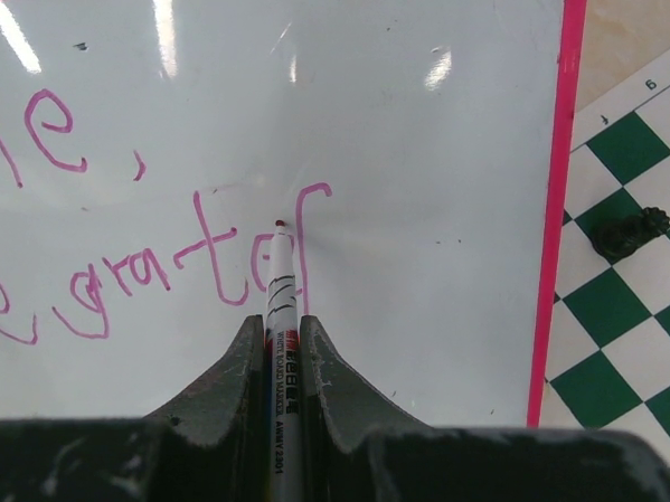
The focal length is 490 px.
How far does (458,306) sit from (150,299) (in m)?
0.14

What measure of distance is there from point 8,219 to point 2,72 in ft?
0.23

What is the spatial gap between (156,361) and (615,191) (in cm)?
30.2

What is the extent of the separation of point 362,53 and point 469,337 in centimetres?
13.7

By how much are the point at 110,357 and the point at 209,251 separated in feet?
0.33

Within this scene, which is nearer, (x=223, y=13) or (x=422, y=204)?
(x=223, y=13)

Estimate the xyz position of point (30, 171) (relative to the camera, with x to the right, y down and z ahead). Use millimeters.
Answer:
(-127, -33, 193)

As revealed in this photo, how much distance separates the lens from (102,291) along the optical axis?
228mm

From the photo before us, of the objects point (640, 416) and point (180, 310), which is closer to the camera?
point (180, 310)

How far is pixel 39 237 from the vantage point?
21.3 cm

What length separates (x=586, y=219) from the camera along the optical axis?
0.32 meters

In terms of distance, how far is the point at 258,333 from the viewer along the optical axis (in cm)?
11.9

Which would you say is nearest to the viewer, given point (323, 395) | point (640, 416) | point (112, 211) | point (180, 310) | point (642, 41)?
point (323, 395)

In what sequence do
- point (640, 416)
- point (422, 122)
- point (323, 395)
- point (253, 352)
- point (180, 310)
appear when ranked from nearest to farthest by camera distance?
point (323, 395) → point (253, 352) → point (422, 122) → point (180, 310) → point (640, 416)

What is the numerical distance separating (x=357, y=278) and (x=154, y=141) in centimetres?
10.1

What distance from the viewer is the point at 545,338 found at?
22.9 centimetres

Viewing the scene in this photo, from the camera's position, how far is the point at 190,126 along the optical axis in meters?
0.18

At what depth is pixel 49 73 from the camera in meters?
0.17

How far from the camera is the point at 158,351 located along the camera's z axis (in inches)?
9.83

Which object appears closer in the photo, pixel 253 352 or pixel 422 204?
pixel 253 352

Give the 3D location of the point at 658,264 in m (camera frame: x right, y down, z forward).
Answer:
(0.200, 0.008, 0.312)

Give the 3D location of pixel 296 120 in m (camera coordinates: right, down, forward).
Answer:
(-0.014, -0.047, 0.176)

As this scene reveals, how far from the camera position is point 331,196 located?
19.2cm
